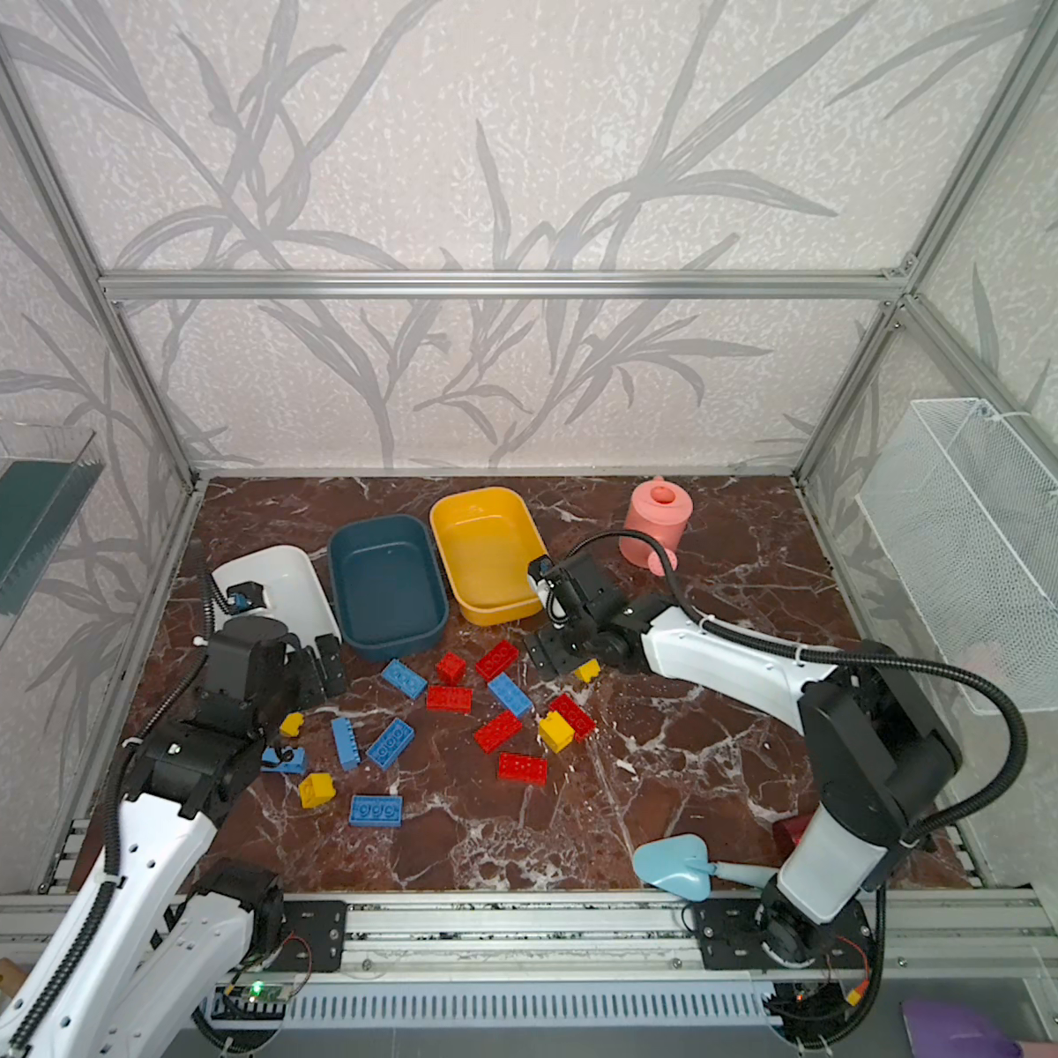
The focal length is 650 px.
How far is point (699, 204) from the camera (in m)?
0.899
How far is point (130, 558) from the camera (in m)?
1.089
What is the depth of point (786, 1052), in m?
0.686
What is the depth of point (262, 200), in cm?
89.0
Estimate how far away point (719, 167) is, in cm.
86.2
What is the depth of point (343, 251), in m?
0.945
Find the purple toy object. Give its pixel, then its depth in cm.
(934, 1029), 68.4 cm
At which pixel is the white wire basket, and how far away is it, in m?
(1042, 623), 0.622 m
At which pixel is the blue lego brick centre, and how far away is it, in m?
(518, 703), 0.916 m
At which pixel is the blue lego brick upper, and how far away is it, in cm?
(398, 674), 96.2 cm
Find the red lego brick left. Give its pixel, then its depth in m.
(453, 698), 0.925 m
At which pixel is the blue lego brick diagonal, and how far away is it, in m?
(391, 742), 0.881 m
